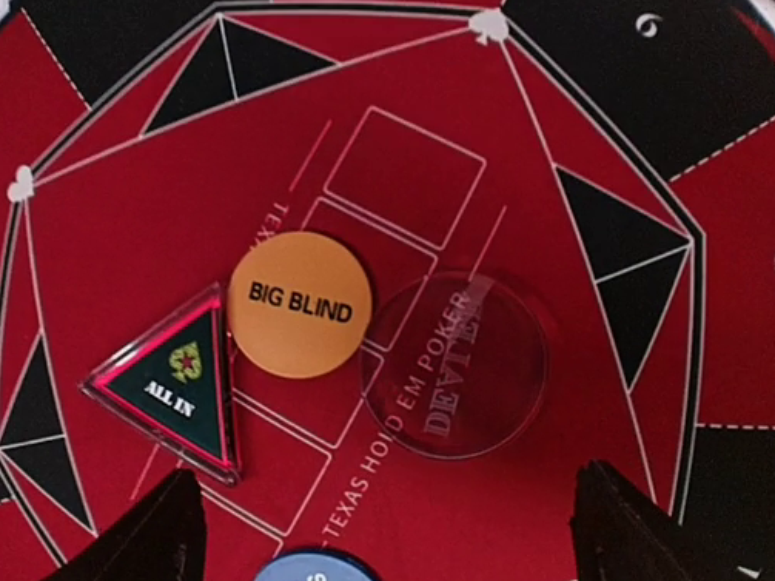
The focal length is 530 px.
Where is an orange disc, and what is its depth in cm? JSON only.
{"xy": [299, 304], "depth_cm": 17.2}
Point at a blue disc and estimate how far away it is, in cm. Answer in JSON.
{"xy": [296, 577], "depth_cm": 15.4}
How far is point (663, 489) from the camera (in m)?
0.154
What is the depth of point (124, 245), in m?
0.183
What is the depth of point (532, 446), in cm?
16.1
